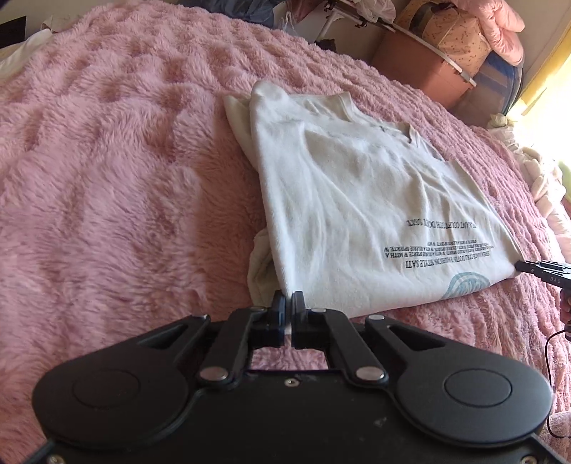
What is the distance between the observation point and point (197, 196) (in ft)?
0.630

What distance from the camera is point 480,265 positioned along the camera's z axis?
0.293 meters

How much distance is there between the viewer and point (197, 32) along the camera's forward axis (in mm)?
388

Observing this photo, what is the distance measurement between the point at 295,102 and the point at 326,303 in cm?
25.8

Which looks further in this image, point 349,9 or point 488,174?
point 349,9

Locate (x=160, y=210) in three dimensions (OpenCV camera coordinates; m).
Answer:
(-0.093, -0.015, 0.171)

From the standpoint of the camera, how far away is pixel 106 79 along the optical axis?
0.207m

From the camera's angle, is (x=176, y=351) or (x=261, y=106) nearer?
(x=176, y=351)

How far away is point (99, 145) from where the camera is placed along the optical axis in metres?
0.168

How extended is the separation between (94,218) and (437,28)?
161.8 centimetres

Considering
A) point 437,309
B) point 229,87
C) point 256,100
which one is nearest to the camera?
point 437,309

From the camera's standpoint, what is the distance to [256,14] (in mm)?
1000

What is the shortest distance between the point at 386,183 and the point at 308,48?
0.649m

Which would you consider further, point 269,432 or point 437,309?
point 437,309

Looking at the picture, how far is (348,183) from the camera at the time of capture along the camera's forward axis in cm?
25.5

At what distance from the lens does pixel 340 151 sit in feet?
0.898

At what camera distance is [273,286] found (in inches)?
6.73

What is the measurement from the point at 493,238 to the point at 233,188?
0.405 m

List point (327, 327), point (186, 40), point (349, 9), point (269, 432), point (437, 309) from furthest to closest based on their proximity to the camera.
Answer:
point (349, 9), point (186, 40), point (437, 309), point (327, 327), point (269, 432)

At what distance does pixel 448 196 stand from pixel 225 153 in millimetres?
291

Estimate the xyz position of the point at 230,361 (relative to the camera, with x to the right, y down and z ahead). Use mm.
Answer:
(-17, 34, 64)

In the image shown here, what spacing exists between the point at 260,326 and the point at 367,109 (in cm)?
46.0

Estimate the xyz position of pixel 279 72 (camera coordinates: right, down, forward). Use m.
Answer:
(-0.022, -0.264, 0.382)
